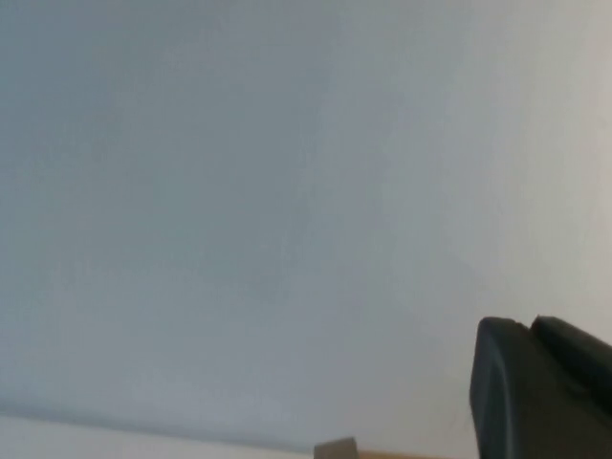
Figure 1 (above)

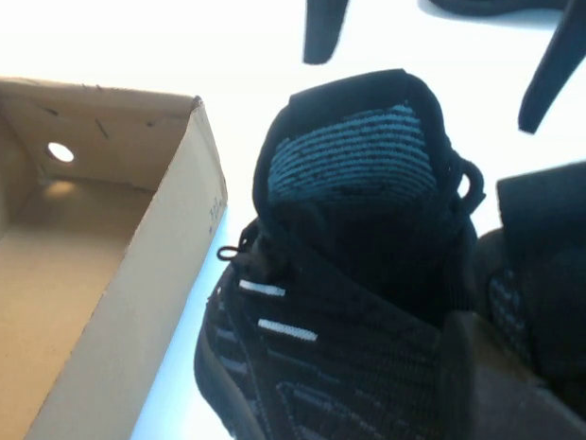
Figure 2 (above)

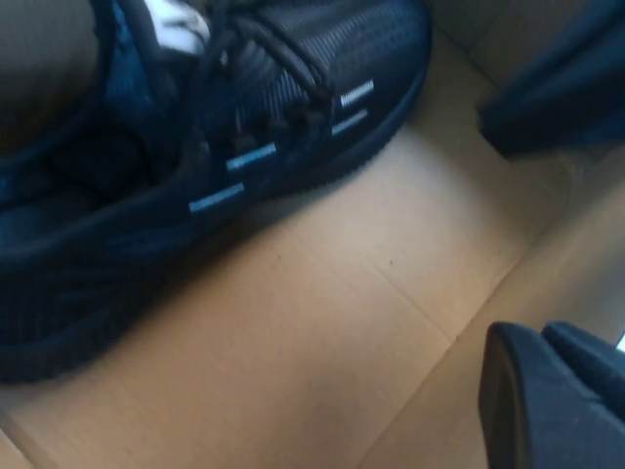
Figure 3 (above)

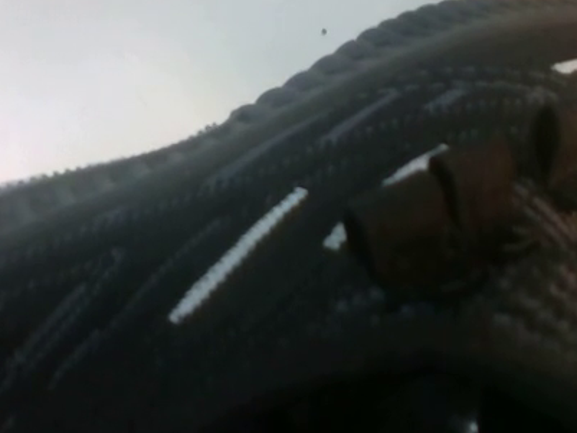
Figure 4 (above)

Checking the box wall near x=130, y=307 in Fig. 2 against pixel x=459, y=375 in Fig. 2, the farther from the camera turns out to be the box wall near x=130, y=307 in Fig. 2.
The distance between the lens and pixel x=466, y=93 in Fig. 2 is 61.6 centimeters.
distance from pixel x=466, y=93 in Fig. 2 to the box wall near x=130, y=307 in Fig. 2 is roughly 42.0 centimeters
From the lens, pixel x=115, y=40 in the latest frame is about 39.7 centimeters away.
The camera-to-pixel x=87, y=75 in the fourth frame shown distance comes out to 39.3 centimeters.
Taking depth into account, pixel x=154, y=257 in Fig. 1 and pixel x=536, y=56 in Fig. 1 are 52.5 centimeters apart.
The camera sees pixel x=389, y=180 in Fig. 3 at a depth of 30.9 centimeters.
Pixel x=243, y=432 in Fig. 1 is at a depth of 81.4 centimeters.
